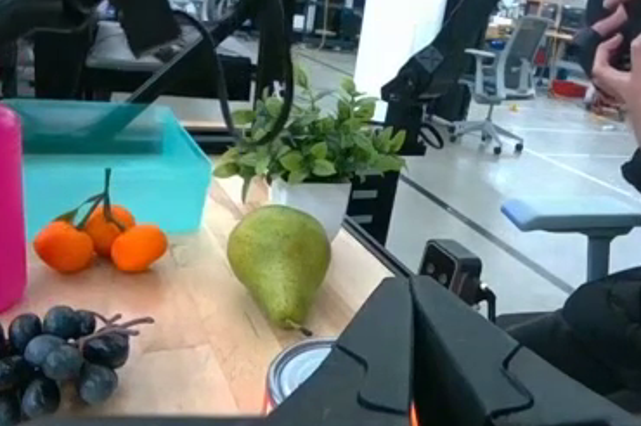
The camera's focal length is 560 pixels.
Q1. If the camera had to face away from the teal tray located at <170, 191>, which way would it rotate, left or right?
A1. Right

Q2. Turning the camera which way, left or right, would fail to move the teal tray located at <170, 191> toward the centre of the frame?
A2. Right

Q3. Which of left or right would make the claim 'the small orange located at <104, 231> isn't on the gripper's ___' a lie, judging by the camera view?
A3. Left

